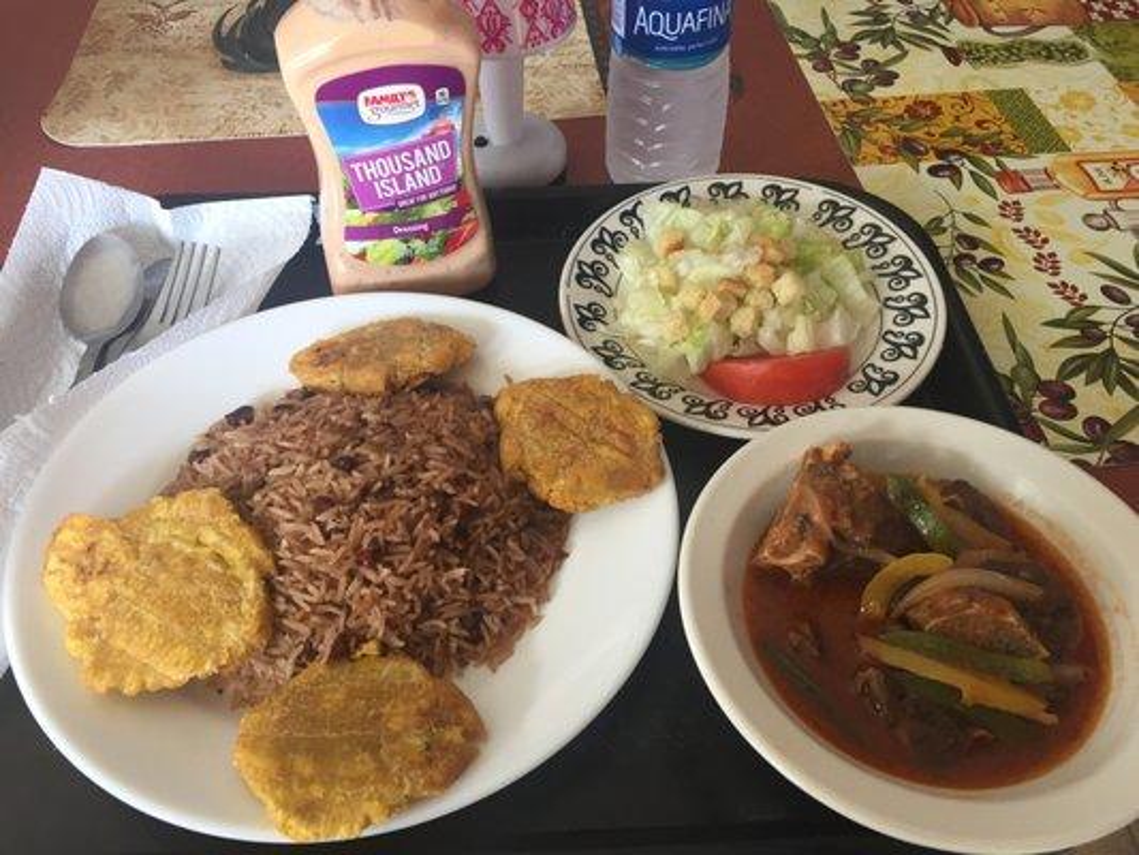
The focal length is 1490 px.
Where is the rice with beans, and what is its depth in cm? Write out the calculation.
Location: (381, 529)
Edge pixels: (189, 460), (548, 588)
Apparent size = sqrt((548 - 189)^2 + (588 - 460)^2) = 381 px
Physical size ≈ 15.8 cm
Distance from the camera = focal length * physical size / apparent size = 1490 * 15.8 / 381 = 61.8 cm
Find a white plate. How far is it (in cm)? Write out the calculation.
Location: (810, 201)
Edge pixels: (558, 296), (943, 308)
Apparent size = sqrt((943 - 558)^2 + (308 - 296)^2) = 385 px
Physical size ≈ 18.4 cm
Distance from the camera = focal length * physical size / apparent size = 1490 * 18.4 / 385 = 71.2 cm
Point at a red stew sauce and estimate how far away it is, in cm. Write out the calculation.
Location: (877, 734)
Edge pixels: (753, 640), (1095, 721)
Apparent size = sqrt((1095 - 753)^2 + (721 - 640)^2) = 351 px
Physical size ≈ 12.9 cm
Distance from the camera = focal length * physical size / apparent size = 1490 * 12.9 / 351 = 54.8 cm
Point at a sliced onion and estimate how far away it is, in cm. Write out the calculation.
Location: (969, 582)
Edge pixels: (898, 601), (1039, 586)
Apparent size = sqrt((1039 - 898)^2 + (601 - 586)^2) = 142 px
Physical size ≈ 5.3 cm
Distance from the camera = focal length * physical size / apparent size = 1490 * 5.3 / 142 = 55.6 cm
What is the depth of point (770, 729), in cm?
51.8
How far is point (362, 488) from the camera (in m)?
0.620
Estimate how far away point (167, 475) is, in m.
0.644
